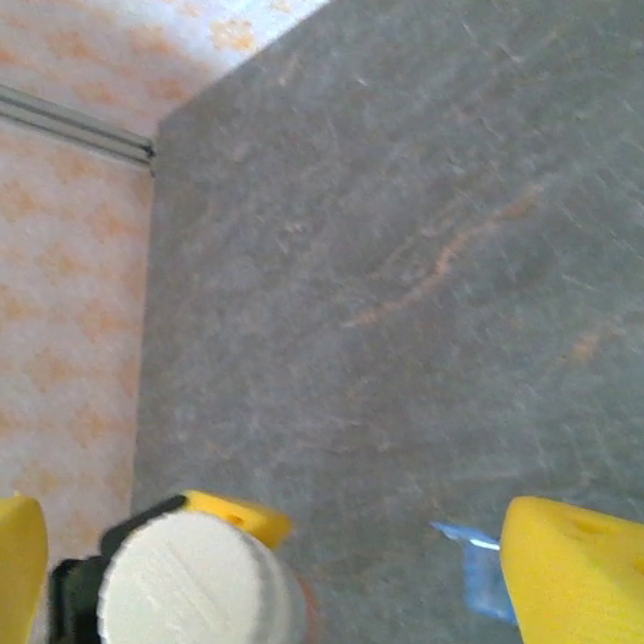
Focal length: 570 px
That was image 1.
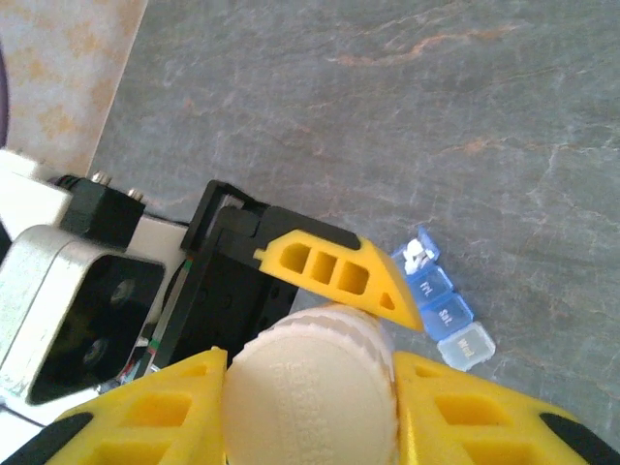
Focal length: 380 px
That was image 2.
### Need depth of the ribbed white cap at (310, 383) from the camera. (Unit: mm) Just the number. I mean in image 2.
78

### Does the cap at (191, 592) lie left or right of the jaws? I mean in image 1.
left

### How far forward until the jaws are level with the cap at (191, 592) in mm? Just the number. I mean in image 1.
22

